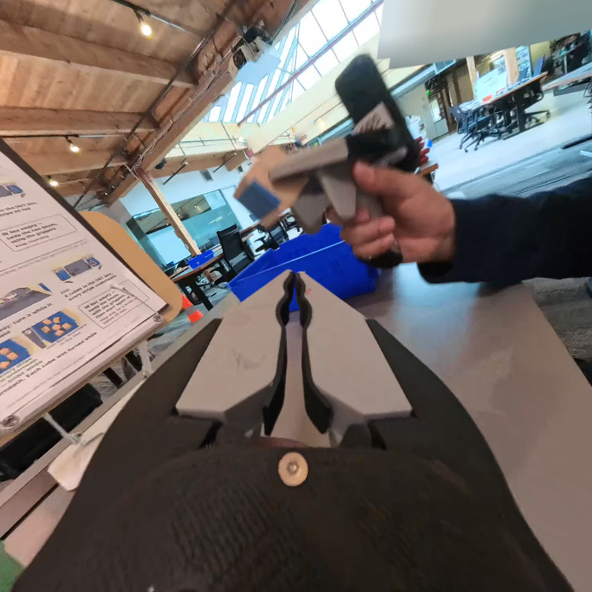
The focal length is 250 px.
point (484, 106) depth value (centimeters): 456
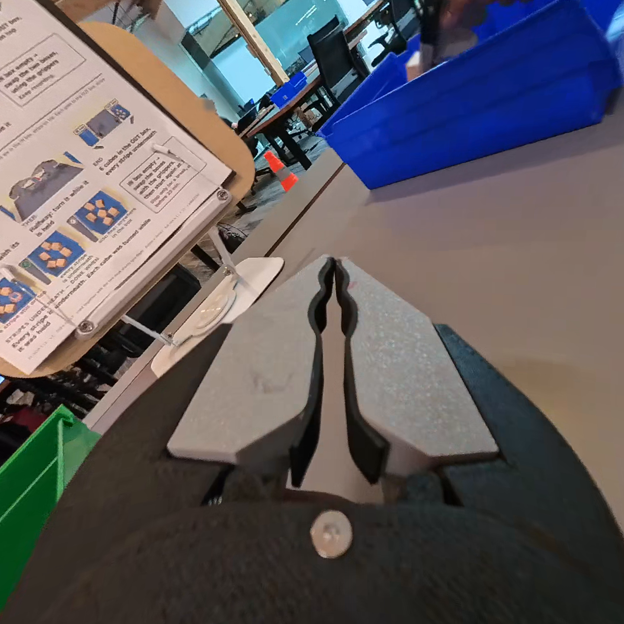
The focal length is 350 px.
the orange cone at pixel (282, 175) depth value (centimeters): 196
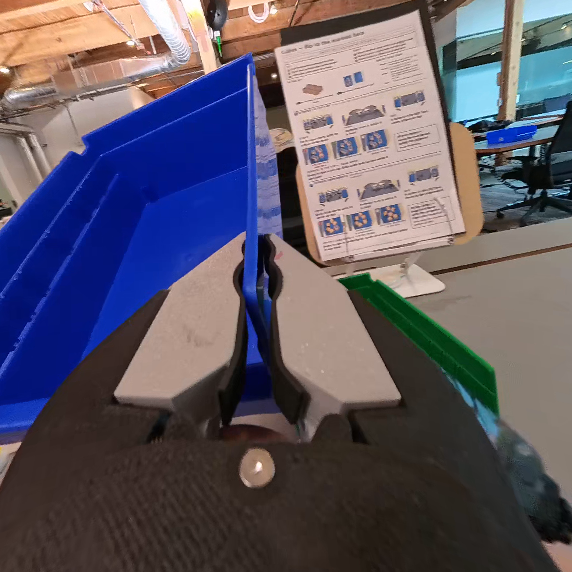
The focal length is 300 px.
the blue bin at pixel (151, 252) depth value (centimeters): 30
